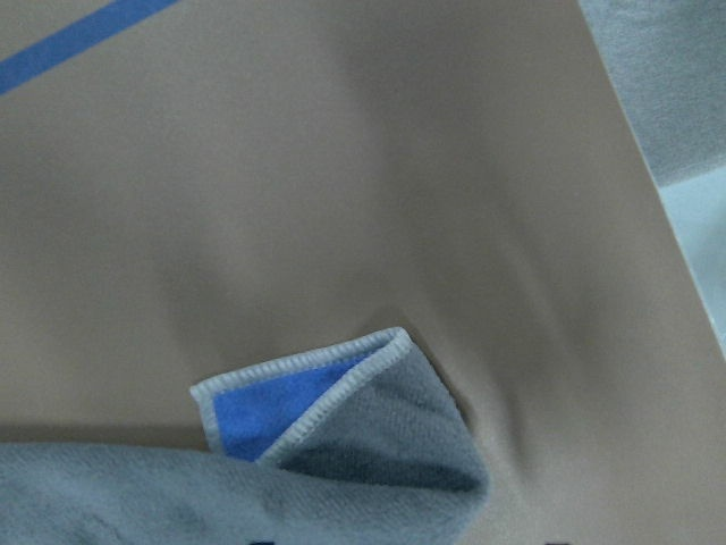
- How much distance separates the camera from the towel at pixel (x=374, y=450)?
- The camera is 17.6 centimetres from the towel at pixel (x=374, y=450).
- How much distance separates the camera from point (x=667, y=175)?
- The camera is 56.3 centimetres from point (x=667, y=175).
- How much distance separates the camera from point (x=675, y=361)?
- The camera is 17.8 centimetres from point (x=675, y=361).
- How much distance separates the camera from point (x=646, y=268)?
- The camera is 17.5 centimetres from point (x=646, y=268).
- How much distance separates the camera from point (x=2, y=159)?
- The camera is 18.8 centimetres from point (x=2, y=159).
- How much distance separates the camera from point (x=166, y=462)?
- The camera is 18.2 centimetres from point (x=166, y=462).
